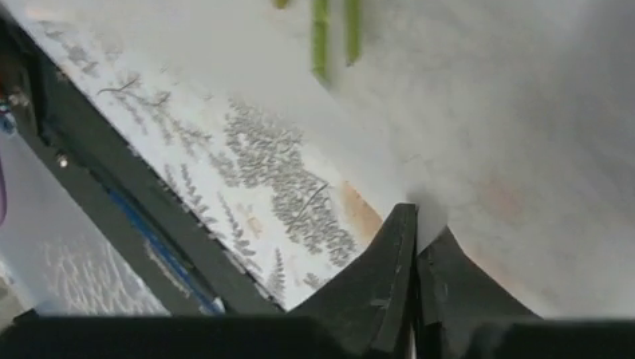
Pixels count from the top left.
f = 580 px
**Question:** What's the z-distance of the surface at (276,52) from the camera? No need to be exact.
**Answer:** 0.21 m

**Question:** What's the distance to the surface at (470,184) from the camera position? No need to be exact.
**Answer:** 0.17 m

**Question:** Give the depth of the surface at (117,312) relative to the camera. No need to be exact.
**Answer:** 0.52 m

